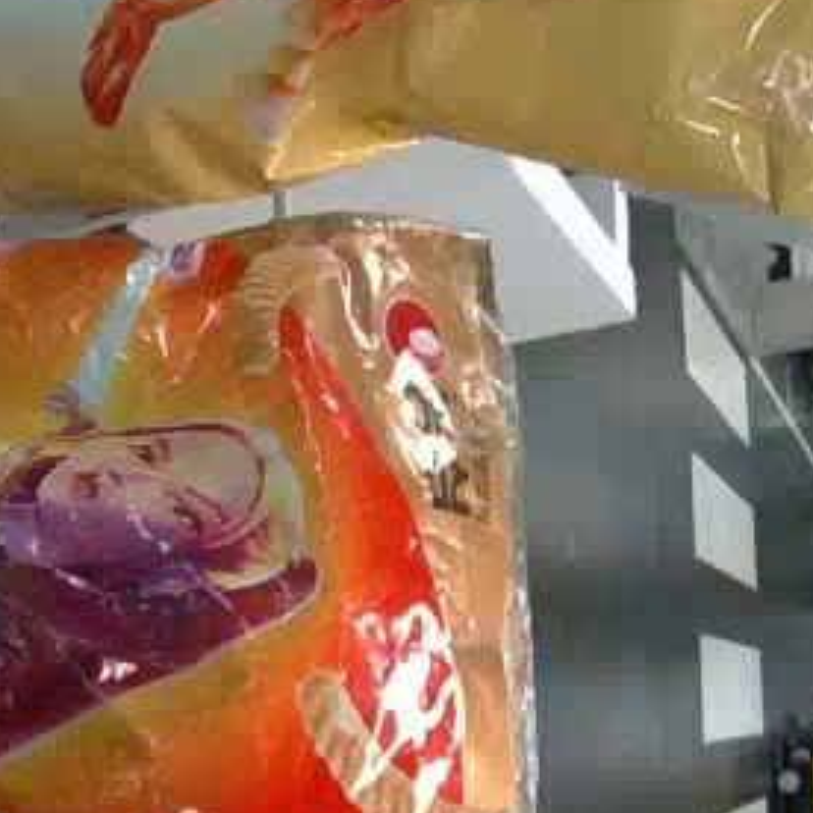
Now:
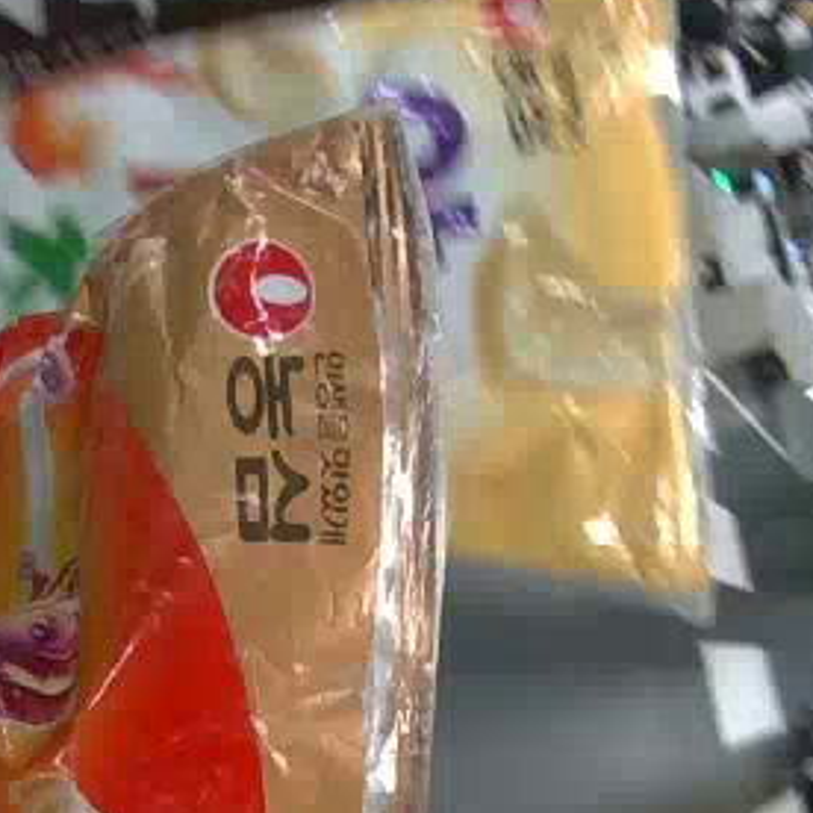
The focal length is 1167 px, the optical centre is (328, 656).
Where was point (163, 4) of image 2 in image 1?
out of view
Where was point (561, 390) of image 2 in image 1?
out of view
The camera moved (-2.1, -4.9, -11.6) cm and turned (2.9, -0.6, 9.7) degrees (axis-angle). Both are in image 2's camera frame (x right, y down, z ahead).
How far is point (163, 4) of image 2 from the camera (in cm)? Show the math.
In image 1: out of view, so can't triangulate
Estimated depth ~ 32.9 cm
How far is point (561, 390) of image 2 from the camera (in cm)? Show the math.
In image 1: out of view, so can't triangulate
Estimated depth ~ 28.0 cm
